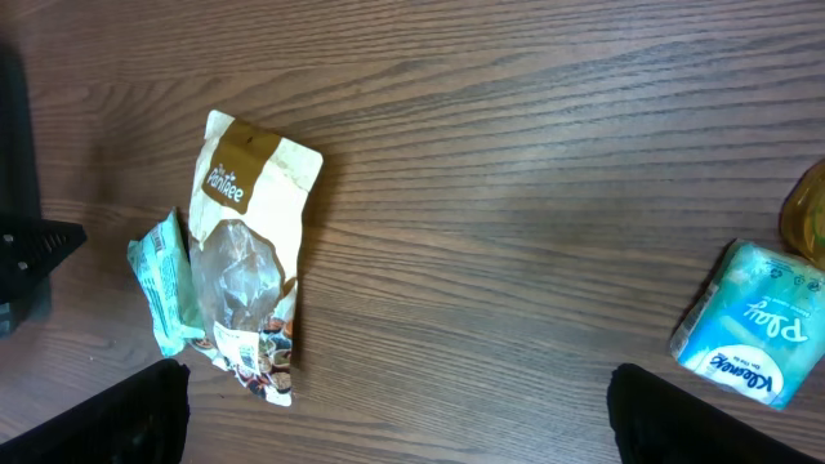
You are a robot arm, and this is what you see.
Guess how far the teal packet at <156, 255> is from the lens. (in metres) -> 0.394 m
Left of the end effector or right of it, where's the teal packet at <156, 255>? -> Left
Is the bottle leftwards compared to the claw? -> No
How far in the gripper's pointing direction does the bottle lie beyond the fingertips (metres)? -> 0.128 m
